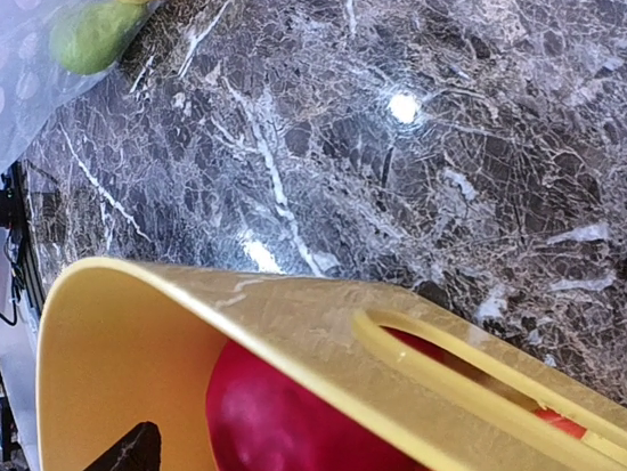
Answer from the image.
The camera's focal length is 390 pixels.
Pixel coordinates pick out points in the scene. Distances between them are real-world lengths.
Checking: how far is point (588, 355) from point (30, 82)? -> 40.2 centimeters
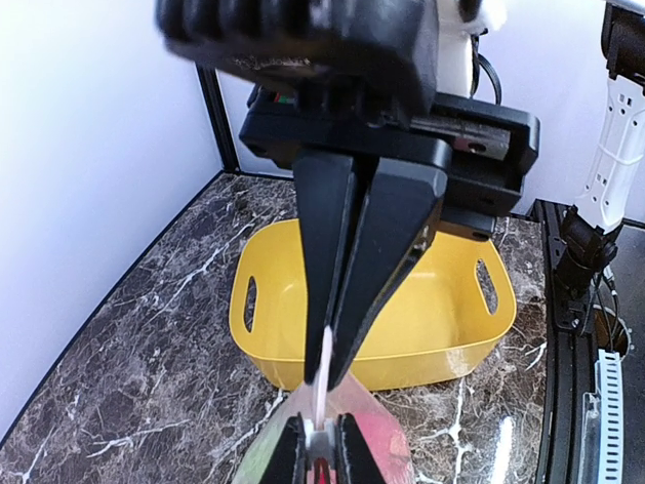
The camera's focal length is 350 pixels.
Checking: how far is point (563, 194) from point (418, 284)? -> 40.4 centimeters
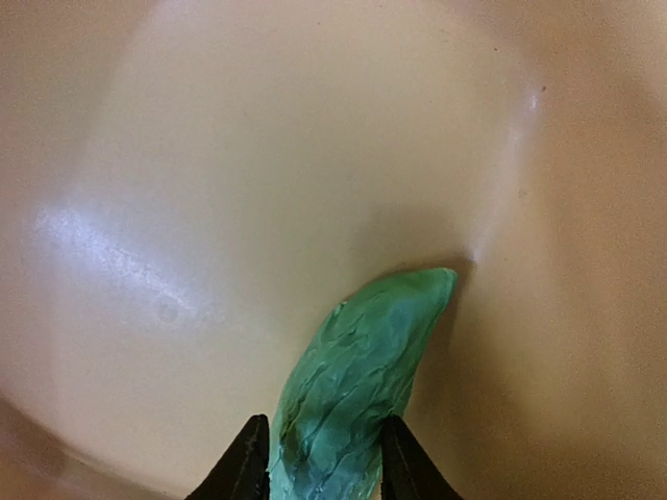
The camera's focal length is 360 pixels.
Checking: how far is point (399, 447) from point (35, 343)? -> 13.9 centimeters
